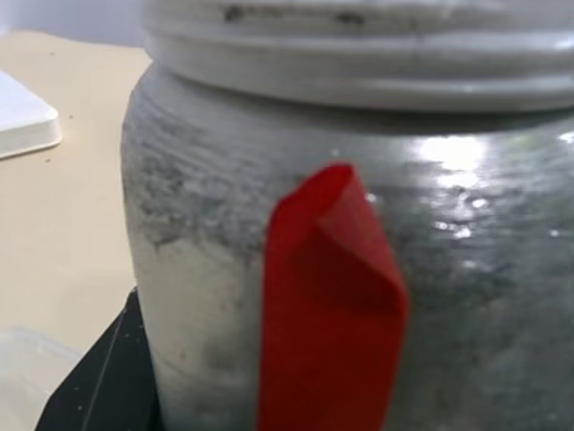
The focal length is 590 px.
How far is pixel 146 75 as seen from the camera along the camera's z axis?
6.3 centimetres

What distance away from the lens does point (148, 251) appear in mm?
57

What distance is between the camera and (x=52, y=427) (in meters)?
0.060

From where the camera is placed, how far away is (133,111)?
6.3cm

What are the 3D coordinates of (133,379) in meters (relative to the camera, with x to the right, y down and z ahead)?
(-0.017, 0.018, 0.065)

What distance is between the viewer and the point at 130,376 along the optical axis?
0.215 feet

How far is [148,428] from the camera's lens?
59 millimetres

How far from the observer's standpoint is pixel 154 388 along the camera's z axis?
0.064 m

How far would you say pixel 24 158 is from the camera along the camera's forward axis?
0.442m

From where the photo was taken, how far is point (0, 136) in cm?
41.7

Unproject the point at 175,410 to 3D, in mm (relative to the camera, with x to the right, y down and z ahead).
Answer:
(-11, 20, 59)

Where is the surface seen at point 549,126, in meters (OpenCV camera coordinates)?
(0.025, -0.008, 0.056)
